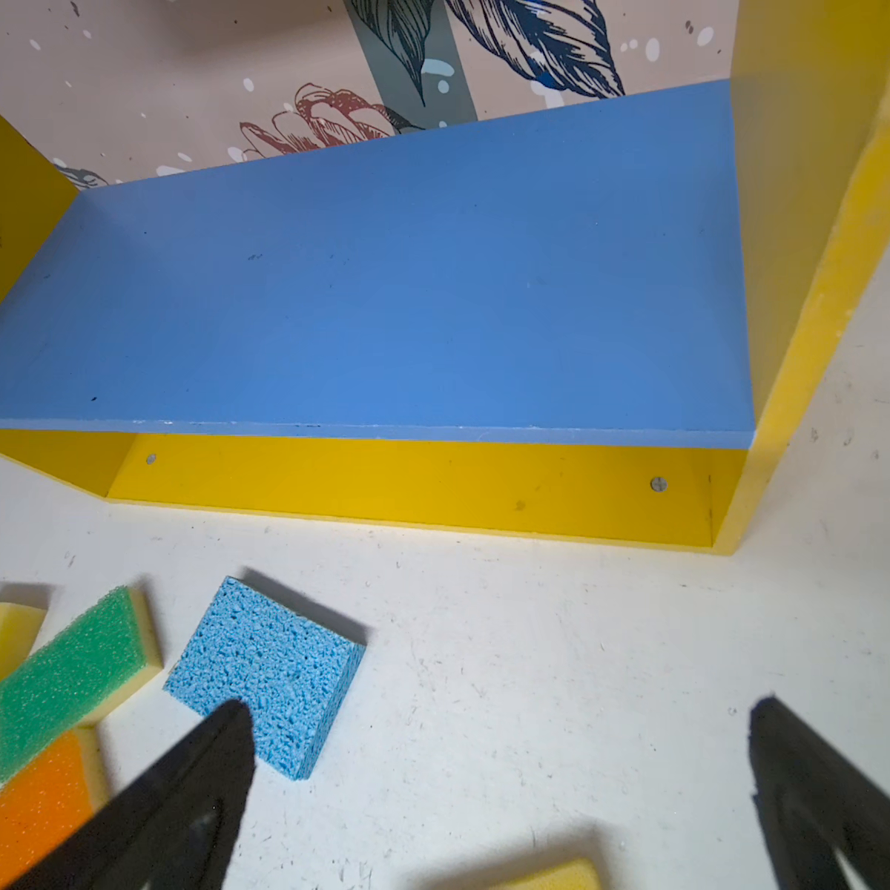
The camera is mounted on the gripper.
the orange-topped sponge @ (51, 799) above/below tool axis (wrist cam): down 0.247 meters
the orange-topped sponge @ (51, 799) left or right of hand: left
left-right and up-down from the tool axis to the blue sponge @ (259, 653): left 0.157 meters and down 0.180 meters
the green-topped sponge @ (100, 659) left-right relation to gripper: left
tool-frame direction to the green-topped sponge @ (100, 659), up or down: down
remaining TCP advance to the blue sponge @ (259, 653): 0.174 meters
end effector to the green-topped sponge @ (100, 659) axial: 0.190 meters
